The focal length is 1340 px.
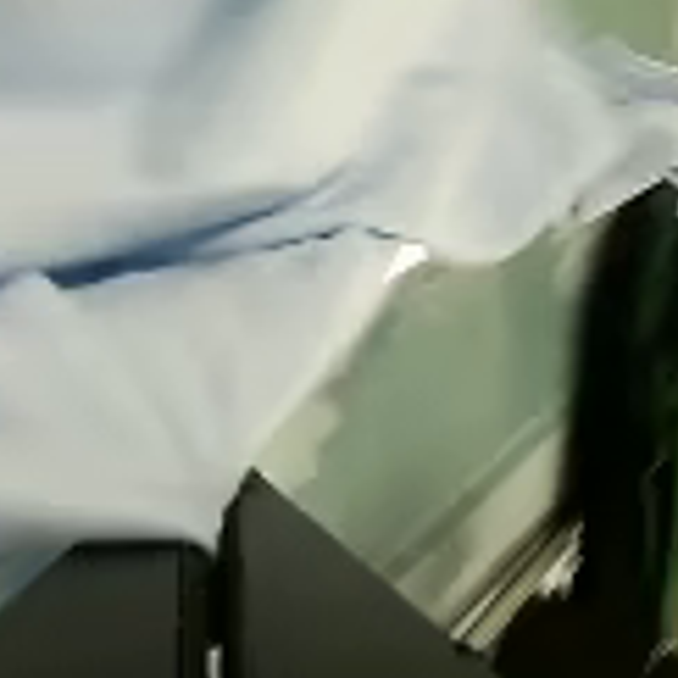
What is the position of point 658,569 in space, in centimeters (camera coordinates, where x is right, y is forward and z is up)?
(17.5, 75.3, -12.7)

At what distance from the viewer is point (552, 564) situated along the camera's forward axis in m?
0.722

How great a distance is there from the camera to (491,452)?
0.617 m

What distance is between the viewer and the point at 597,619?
70.7 centimetres

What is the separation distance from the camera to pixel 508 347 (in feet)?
1.978

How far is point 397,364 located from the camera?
51.5 centimetres

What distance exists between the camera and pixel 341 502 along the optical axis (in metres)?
0.500

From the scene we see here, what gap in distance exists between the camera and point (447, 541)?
0.594 metres

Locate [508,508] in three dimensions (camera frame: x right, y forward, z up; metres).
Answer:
(0.081, 0.650, -0.081)

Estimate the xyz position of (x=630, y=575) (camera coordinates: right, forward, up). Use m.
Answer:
(0.158, 0.745, -0.129)

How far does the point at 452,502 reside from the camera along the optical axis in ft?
1.940

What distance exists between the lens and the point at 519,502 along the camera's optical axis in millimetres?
661
